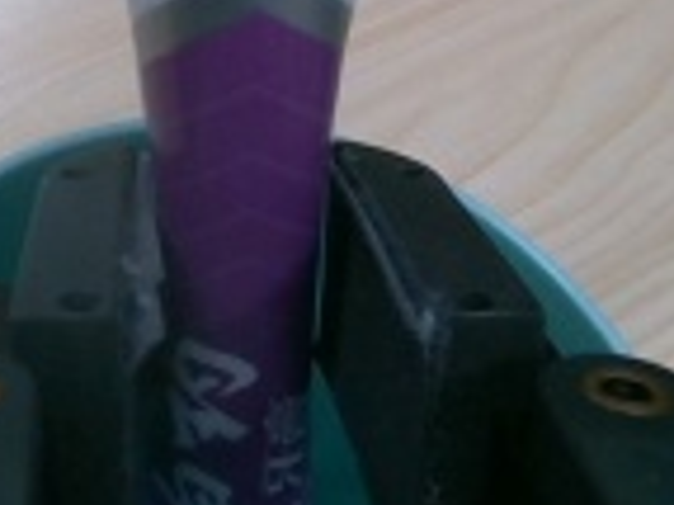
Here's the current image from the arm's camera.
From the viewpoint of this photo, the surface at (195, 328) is 3.5 in away.
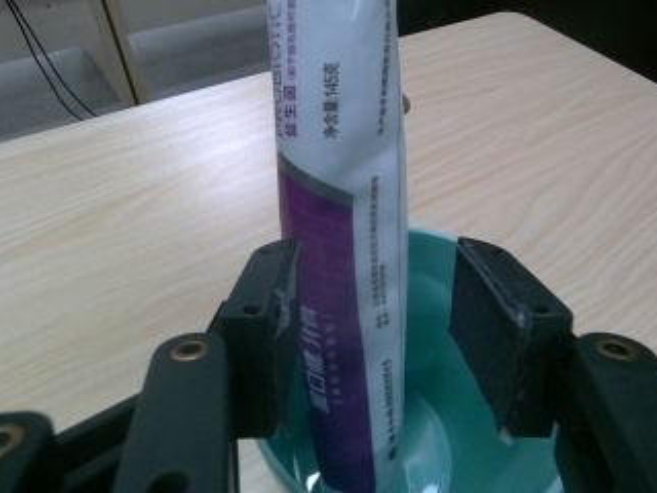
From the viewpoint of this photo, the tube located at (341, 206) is 4.4 in away.
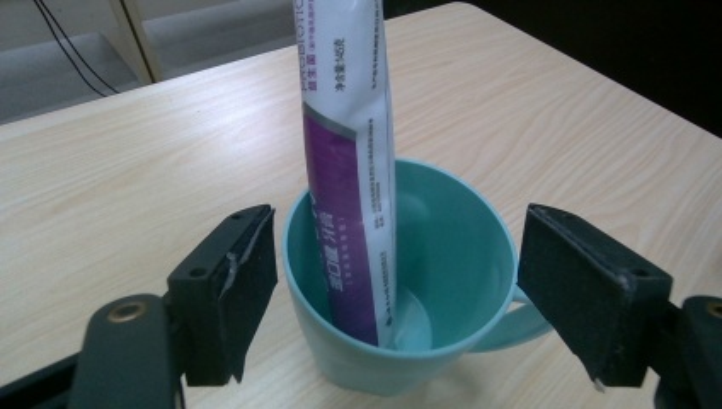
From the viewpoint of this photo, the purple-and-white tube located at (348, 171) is 5.3 in away.
